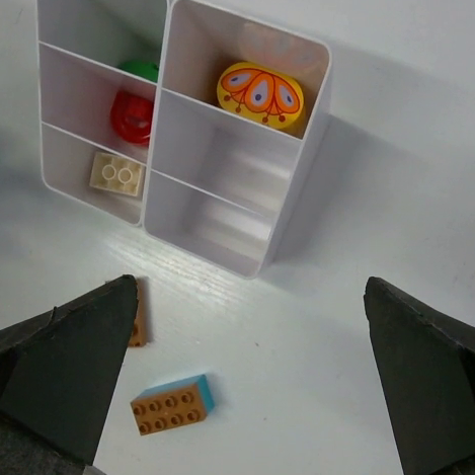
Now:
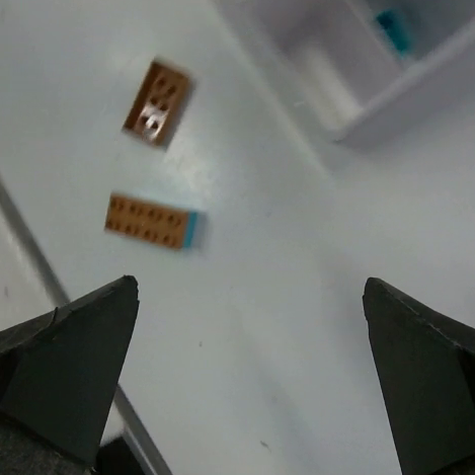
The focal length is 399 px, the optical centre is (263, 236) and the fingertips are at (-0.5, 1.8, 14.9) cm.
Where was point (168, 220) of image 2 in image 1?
[183, 400]
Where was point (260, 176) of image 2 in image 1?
[234, 318]
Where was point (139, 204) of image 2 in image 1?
[154, 399]
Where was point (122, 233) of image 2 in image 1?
[155, 432]
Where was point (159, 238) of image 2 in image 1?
[185, 418]
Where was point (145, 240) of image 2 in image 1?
[175, 426]
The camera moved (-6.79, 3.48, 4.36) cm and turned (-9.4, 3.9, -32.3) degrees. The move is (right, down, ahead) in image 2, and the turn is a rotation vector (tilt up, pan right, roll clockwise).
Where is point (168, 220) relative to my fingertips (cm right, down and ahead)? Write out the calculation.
In image 1: (183, 400)
Lens distortion: small
Without the rotation = (183, 400) rotated by (9.4, -3.9, 32.3) degrees = (103, 261)
Shift in x = 103 - 168 = -65 px
Pixels from centre = 103 - 263 = -160 px
Depth = (focal length * move right - pixels from centre * move ahead) / shift = (399 * (-6.79) - (-160) * 4.36) / (-65) = (-2709.21 - (-697.6)) / (-65) = -2011.61 / (-65) = 30.9 cm
Right of the camera = (x - centre x) * depth / focal length = (168 - 263) * 30.9 / 399 = -7.4 cm
Down from the camera = (y - centre y) * depth / focal length = (220 - 236) * 30.9 / 399 = -1.2 cm
From the fingertips = (right, down, depth) - fingertips = (-7.4, -1.2, 30.9) - (-0.5, 1.8, 14.9) = (-6.9, -3.0, 16.0) cm
Would the fingertips close on that exact spot? no
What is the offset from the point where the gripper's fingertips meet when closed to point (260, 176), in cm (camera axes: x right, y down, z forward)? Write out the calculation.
In image 1: (234, 318)
Lens distortion: small
Without the rotation = (234, 318) rotated by (9.4, -3.9, 32.3) degrees = (187, 220)
Shift in x = 187 - 260 = -73 px
Pixels from centre = 187 - 263 = -76 px
Depth = (focal length * move right - pixels from centre * move ahead) / shift = (399 * (-6.79) - (-76) * 4.36) / (-73) = (-2709.21 - (-331.36)) / (-73) = -2377.85 / (-73) = 32.6 cm
Right of the camera = (x - centre x) * depth / focal length = (260 - 263) * 32.6 / 399 = -0.2 cm
Down from the camera = (y - centre y) * depth / focal length = (176 - 236) * 32.6 / 399 = -4.9 cm
From the fingertips = (right, down, depth) - fingertips = (-0.2, -4.9, 32.6) - (-0.5, 1.8, 14.9) = (0.3, -6.7, 17.7) cm
Would the fingertips close on that exact spot? no
